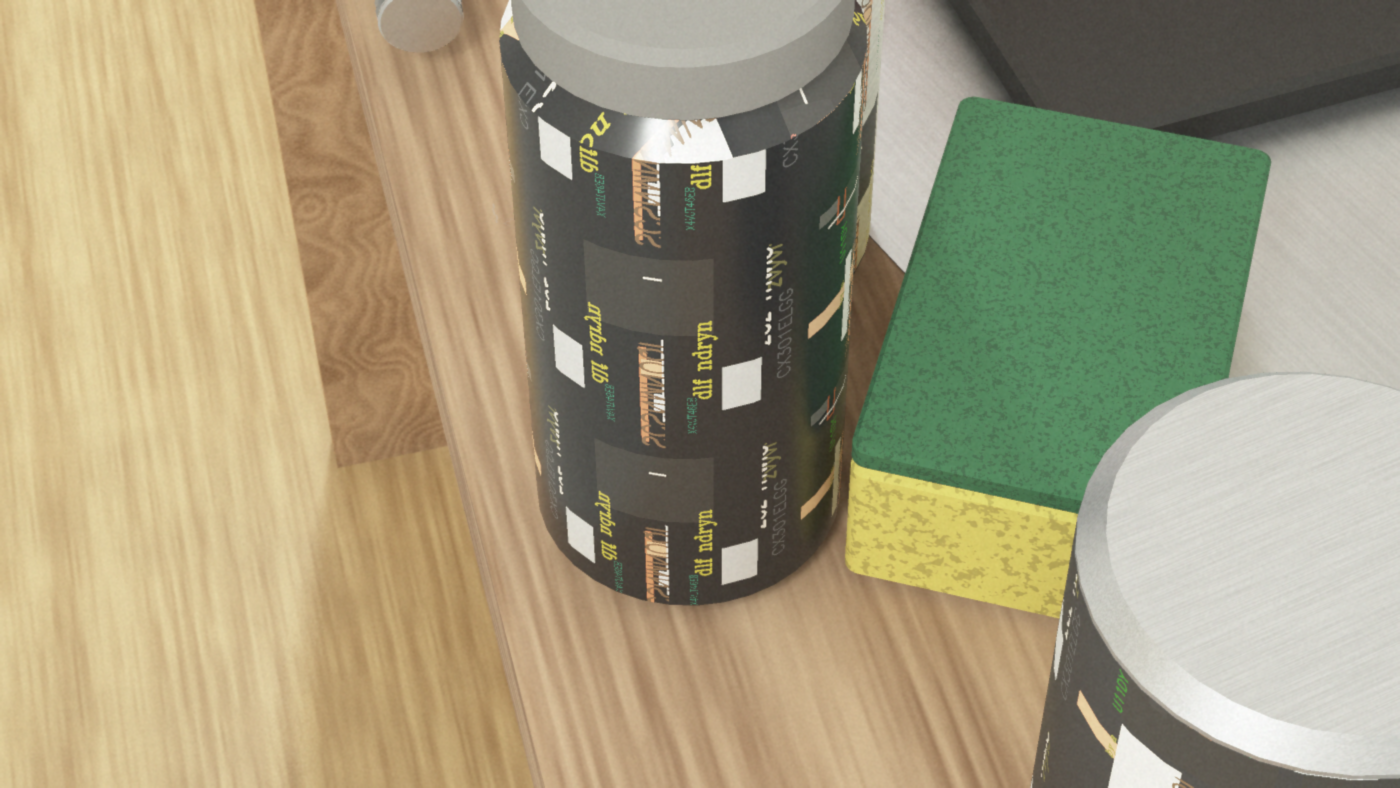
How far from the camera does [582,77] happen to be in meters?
0.40

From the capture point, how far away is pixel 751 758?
0.48 meters

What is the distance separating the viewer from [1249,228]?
1.692 ft

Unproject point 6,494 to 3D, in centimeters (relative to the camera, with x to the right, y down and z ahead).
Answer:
(-36.6, 5.3, 136.4)

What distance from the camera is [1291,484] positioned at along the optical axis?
0.39 metres

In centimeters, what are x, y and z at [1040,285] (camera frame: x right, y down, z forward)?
(6.7, -2.1, 50.6)

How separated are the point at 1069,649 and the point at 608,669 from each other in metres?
0.13

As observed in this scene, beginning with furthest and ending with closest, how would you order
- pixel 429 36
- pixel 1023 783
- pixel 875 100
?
pixel 429 36
pixel 875 100
pixel 1023 783

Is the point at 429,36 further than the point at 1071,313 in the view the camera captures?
Yes

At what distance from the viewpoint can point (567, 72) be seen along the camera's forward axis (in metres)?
0.41

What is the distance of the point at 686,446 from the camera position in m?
0.46

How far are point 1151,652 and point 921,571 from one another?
0.449 feet

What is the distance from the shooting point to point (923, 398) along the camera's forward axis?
48.7 cm

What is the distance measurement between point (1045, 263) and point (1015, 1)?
11.4 cm

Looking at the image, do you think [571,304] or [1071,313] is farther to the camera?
[1071,313]

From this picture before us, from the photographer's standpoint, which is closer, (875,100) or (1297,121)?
(875,100)

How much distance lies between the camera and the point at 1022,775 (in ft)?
1.58

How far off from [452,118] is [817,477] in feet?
0.51

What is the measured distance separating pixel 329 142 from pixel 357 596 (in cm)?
25.1

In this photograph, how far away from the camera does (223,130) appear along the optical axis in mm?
1544

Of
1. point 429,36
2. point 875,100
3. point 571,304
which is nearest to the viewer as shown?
point 571,304

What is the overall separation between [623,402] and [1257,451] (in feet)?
0.39

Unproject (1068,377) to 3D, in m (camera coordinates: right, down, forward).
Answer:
(0.070, -0.003, 0.490)
